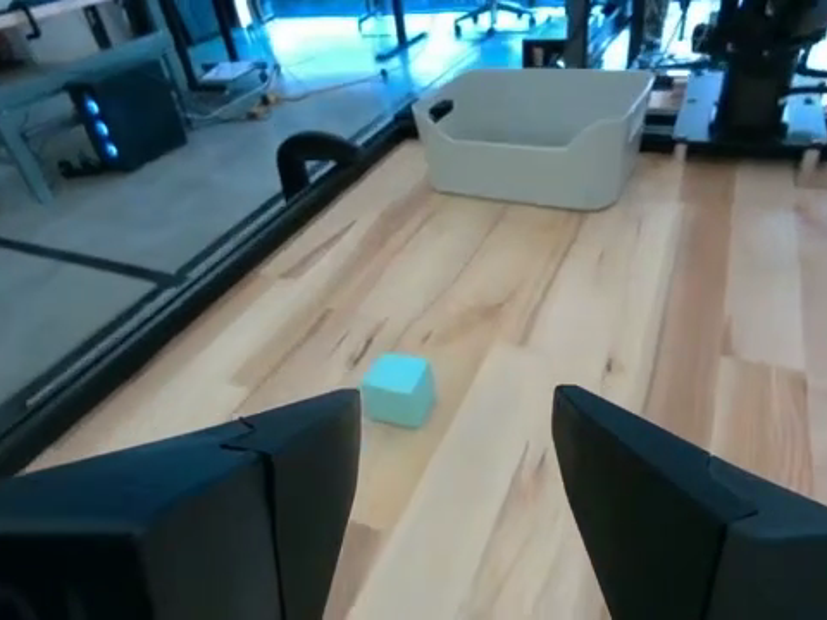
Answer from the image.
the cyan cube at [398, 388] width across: 4 cm.
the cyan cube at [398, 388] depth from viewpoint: 31 cm.
